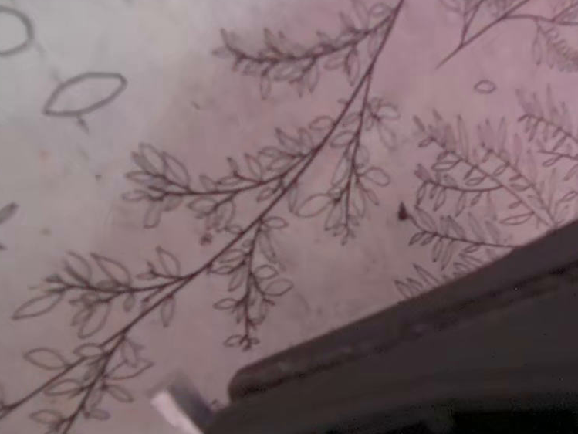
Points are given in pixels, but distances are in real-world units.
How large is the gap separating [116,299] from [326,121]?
1.77 inches

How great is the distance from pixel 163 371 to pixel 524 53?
97 mm

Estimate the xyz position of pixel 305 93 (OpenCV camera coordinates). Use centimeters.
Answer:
(0.4, -2.0, 9.6)

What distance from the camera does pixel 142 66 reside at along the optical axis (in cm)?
8.8

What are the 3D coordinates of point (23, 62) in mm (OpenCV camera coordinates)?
(-35, -19, 83)

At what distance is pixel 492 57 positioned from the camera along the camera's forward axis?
0.110 meters

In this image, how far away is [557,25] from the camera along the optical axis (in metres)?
0.116

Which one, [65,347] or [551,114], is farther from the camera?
[551,114]

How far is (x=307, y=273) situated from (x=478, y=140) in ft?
0.154

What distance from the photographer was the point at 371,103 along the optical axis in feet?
0.331

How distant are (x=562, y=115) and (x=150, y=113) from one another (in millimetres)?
92

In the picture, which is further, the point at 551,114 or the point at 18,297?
the point at 551,114

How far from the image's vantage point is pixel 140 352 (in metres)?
0.088

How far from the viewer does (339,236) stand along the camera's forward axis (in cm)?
9.9

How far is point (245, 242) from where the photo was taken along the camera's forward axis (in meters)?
0.093

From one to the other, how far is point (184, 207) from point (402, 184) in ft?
0.138

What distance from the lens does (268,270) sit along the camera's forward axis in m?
0.095

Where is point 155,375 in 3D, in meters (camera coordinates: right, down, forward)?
(-0.021, 0.025, 0.089)

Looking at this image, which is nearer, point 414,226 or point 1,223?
point 1,223

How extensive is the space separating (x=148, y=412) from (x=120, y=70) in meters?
0.050

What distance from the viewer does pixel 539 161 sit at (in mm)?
116
